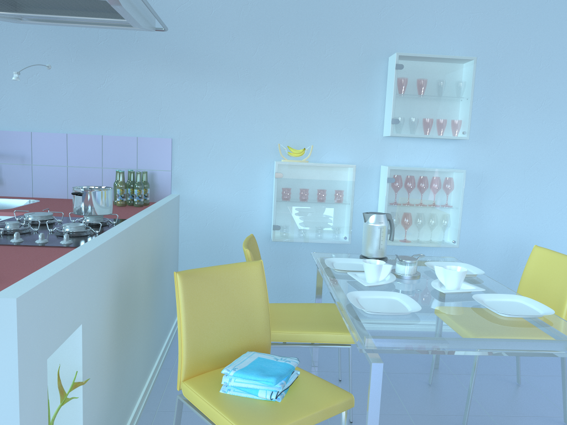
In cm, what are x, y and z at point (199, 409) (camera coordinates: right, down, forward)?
(-24, 57, 143)

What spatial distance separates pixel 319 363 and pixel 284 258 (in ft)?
2.21

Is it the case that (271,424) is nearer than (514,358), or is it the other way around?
(271,424)

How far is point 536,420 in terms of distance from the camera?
2.09m

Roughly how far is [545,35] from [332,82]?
50.2 inches

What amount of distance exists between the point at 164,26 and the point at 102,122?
0.90 m

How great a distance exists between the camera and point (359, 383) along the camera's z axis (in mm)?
2345

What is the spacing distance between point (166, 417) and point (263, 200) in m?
1.33

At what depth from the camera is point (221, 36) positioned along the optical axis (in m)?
2.76

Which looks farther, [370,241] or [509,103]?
[509,103]

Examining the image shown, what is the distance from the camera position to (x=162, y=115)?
9.19ft

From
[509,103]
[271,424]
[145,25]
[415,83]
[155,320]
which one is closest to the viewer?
[271,424]

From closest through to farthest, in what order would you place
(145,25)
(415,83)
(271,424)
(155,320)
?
(271,424), (145,25), (155,320), (415,83)

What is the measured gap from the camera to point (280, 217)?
2.76 metres

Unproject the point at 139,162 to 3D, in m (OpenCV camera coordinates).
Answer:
(-0.82, -0.29, 2.82)

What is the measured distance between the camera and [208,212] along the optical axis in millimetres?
2892

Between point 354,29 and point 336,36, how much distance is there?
11 centimetres

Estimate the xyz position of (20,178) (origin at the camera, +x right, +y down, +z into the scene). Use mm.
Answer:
(-1495, -194, 2793)

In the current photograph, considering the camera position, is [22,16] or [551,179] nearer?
[22,16]

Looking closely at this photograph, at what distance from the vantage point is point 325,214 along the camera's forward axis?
2.77 m

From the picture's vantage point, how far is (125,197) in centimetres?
260

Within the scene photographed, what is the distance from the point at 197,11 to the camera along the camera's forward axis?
274 centimetres

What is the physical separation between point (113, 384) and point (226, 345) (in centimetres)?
39
